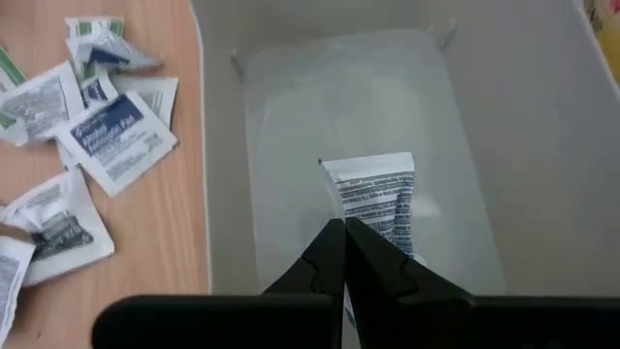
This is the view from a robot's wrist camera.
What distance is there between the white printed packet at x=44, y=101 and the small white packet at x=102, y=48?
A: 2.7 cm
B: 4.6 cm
B
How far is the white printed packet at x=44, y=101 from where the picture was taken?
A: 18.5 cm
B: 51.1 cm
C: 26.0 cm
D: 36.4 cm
A
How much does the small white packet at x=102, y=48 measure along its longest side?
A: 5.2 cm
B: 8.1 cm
A
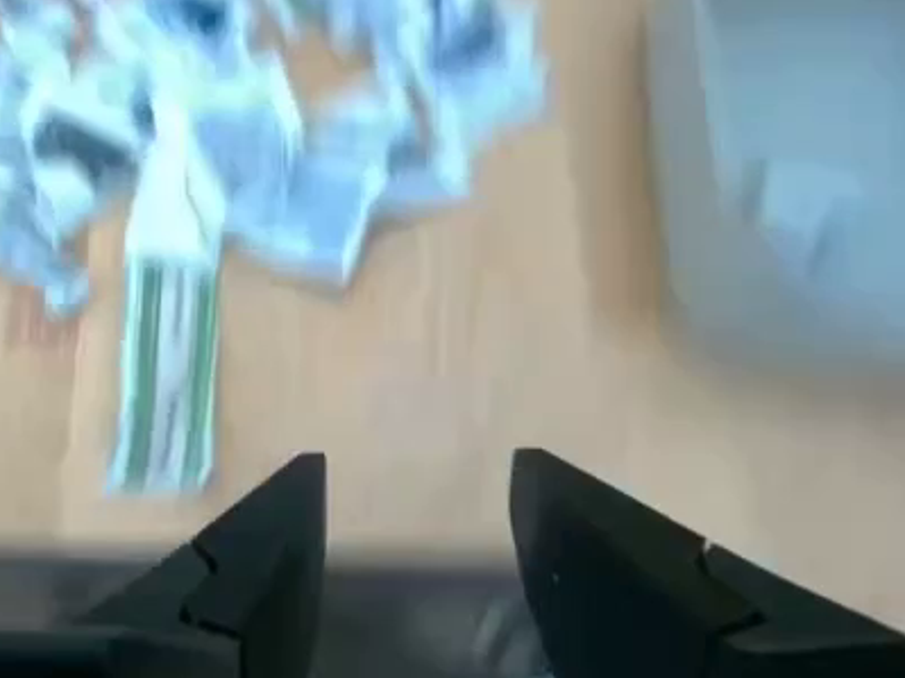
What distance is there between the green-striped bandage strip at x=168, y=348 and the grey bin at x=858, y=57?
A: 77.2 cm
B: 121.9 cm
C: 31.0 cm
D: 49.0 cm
C
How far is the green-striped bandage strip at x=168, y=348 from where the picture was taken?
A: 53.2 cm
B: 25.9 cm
B
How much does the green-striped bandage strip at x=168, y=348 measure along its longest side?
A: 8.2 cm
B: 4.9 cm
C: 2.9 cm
A
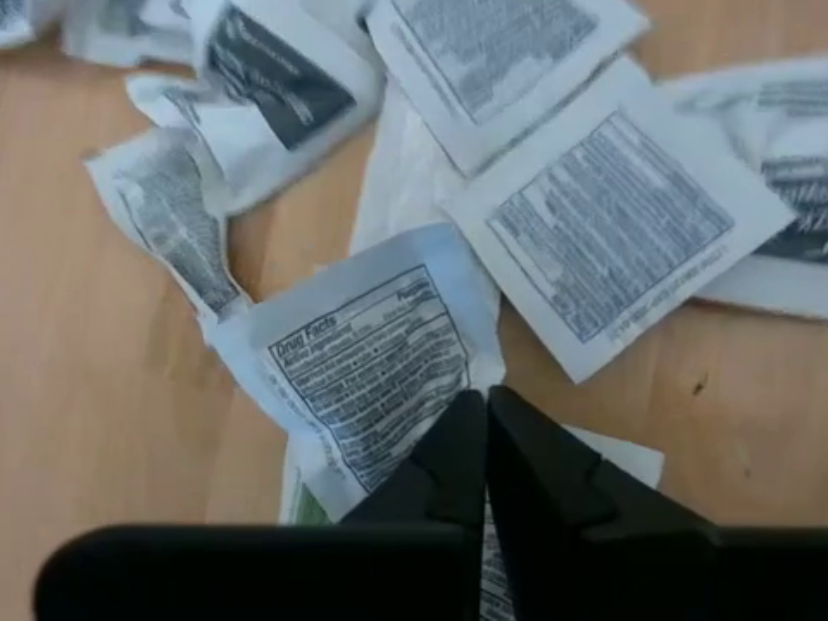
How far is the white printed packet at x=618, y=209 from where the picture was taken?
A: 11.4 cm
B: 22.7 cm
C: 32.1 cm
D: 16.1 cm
A
